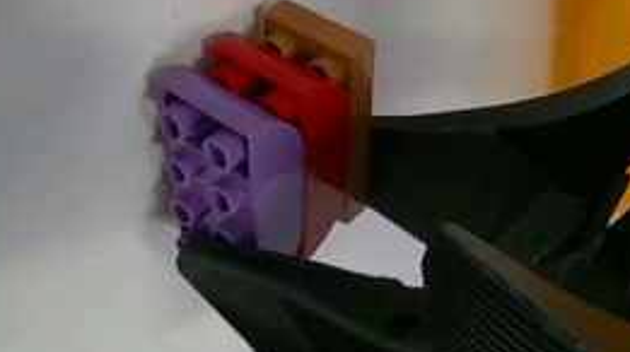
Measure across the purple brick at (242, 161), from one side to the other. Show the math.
Real size ≈ 3.6 cm
Edges: (165, 161), (302, 161)
Size in the image = 302 - 165 = 137 px
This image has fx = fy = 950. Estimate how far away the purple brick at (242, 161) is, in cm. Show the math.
Depth = focal length × real size / size in the image = 950 × 3.6 / 137 = 25.0 cm
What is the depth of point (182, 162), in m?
0.249
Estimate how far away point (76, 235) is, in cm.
25.2
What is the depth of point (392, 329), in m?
0.205
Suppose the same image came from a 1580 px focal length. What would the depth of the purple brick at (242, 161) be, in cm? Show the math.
Depth = focal length × real size / size in the image = 1580 × 3.6 / 137 = 41.5 cm
